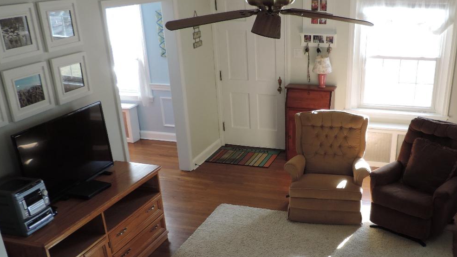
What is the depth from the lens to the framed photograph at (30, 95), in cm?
332.9
